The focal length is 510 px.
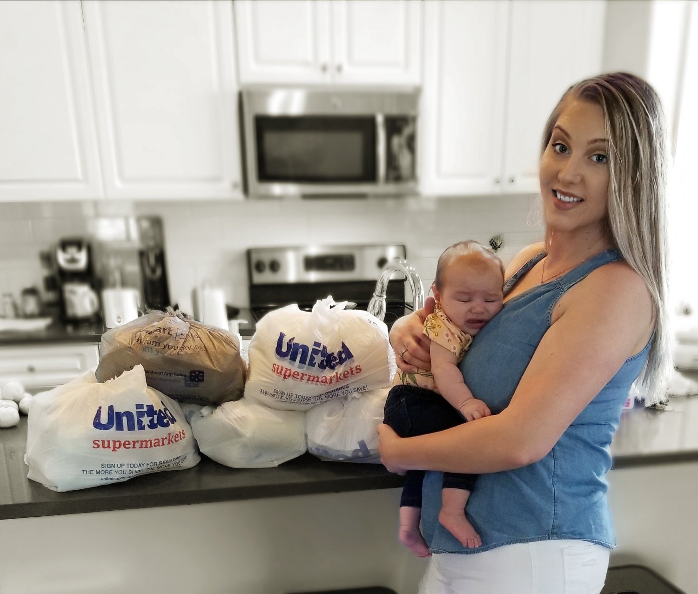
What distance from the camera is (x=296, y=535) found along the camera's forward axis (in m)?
1.16

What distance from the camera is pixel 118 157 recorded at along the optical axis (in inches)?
97.7

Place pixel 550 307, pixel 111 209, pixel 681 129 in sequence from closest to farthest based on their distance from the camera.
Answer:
pixel 550 307, pixel 681 129, pixel 111 209

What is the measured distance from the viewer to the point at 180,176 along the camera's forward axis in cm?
253

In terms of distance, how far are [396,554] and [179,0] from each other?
2.43 metres

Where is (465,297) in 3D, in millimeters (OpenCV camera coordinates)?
(217, 2, 962)

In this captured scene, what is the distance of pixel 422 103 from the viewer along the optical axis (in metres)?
2.60

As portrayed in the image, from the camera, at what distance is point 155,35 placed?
2369 millimetres

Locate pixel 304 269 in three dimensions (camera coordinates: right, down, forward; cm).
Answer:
(-26, -16, 295)

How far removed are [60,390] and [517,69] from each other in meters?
2.57

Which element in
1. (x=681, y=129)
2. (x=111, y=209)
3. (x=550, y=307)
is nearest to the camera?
(x=550, y=307)

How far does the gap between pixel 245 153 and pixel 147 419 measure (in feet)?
5.98

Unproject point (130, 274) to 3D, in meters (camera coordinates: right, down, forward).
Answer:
(-1.23, -0.13, 2.91)

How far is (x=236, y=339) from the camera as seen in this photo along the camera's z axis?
3.48 feet

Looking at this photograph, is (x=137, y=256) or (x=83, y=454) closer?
(x=83, y=454)

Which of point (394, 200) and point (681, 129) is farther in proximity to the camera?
point (394, 200)

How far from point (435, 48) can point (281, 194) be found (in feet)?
3.46

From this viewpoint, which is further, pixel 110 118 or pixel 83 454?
pixel 110 118

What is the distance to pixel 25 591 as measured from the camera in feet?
3.61

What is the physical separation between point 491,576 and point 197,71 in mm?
2383

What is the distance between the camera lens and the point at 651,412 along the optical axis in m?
1.30

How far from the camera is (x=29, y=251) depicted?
2.81 metres

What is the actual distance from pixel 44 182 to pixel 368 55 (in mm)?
1673
